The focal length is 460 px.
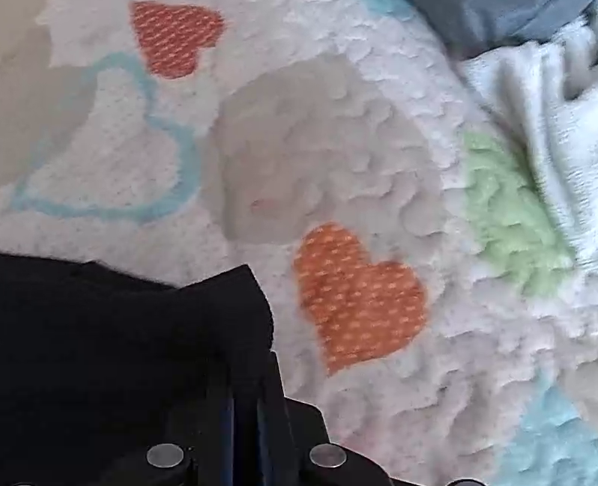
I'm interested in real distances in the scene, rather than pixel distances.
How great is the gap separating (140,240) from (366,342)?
92 mm

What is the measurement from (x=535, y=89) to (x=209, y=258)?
0.18 m

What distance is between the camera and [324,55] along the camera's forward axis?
0.24m

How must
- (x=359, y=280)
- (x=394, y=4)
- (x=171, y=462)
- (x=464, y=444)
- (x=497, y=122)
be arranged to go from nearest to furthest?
(x=171, y=462) < (x=464, y=444) < (x=359, y=280) < (x=497, y=122) < (x=394, y=4)

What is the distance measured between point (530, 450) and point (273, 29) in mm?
239

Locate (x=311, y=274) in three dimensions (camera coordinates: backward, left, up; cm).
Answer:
(-17.5, -0.5, -1.2)

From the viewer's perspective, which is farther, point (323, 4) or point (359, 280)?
point (323, 4)

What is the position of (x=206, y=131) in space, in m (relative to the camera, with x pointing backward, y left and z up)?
(-0.200, 0.041, 0.050)

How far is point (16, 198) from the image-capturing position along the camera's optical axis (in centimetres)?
16.3

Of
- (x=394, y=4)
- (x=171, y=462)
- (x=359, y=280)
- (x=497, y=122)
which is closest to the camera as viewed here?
(x=171, y=462)

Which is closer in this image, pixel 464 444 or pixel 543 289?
pixel 464 444

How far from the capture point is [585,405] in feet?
0.51

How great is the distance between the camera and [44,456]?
4.65 inches

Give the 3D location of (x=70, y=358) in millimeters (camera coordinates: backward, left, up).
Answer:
(-132, 72, -37)

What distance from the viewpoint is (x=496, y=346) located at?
16.8 cm

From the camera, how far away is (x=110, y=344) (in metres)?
0.14

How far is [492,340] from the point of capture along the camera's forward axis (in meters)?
0.17

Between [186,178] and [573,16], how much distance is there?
0.785ft

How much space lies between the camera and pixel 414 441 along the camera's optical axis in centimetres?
14.7

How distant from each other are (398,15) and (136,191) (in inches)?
7.92

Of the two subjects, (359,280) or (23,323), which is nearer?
(23,323)

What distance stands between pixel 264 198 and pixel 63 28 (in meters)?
0.16

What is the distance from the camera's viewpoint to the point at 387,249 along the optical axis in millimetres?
185
